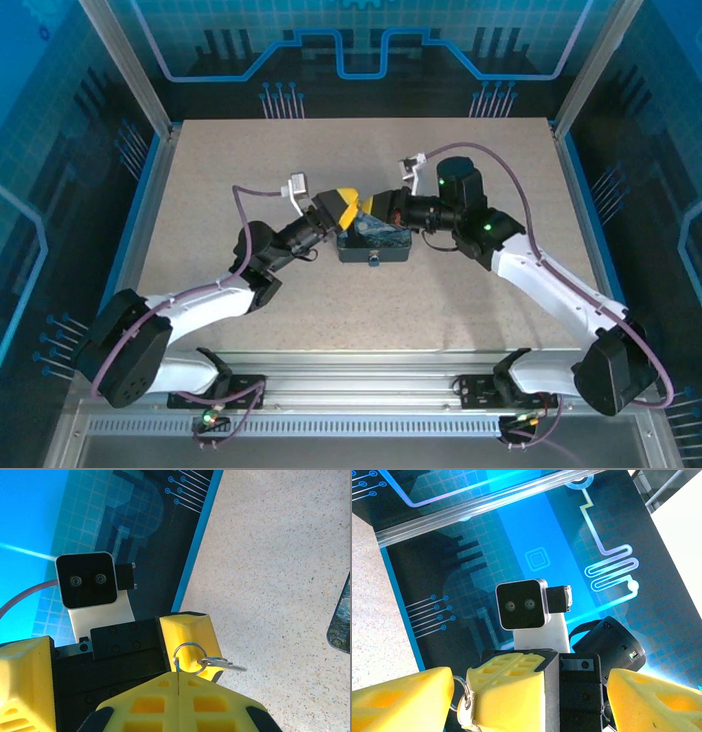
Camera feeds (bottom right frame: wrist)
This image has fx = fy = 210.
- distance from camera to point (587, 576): 75 centimetres
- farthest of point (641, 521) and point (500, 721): point (641, 521)
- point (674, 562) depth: 77 centimetres
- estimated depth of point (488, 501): 76 centimetres
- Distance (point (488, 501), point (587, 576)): 44 centimetres
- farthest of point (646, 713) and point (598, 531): point (598, 531)
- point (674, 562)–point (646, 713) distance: 89 centimetres
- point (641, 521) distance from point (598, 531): 17 centimetres
